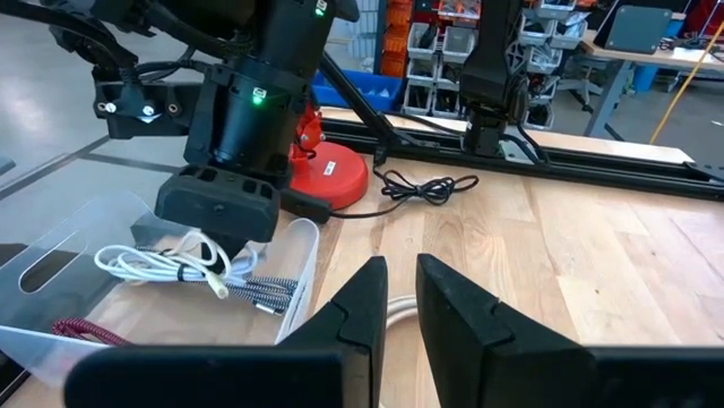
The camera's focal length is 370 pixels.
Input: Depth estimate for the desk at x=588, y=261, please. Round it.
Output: roughly 16 in
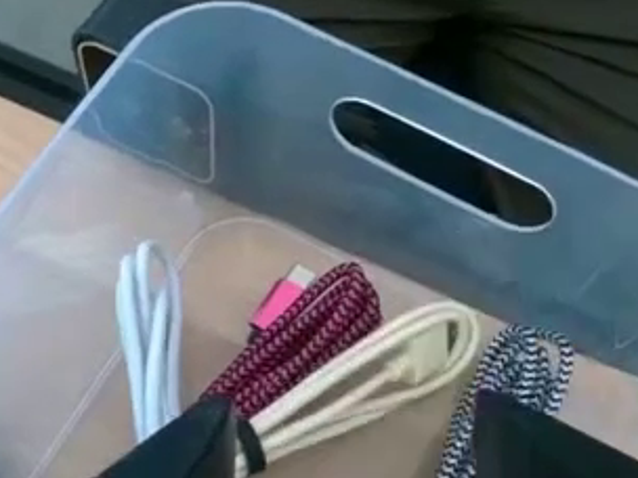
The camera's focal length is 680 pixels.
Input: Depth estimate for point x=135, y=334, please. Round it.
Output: roughly 7 in
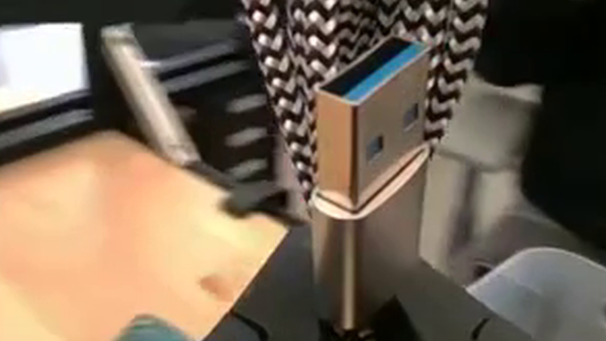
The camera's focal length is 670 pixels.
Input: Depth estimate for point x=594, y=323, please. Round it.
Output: roughly 14 in
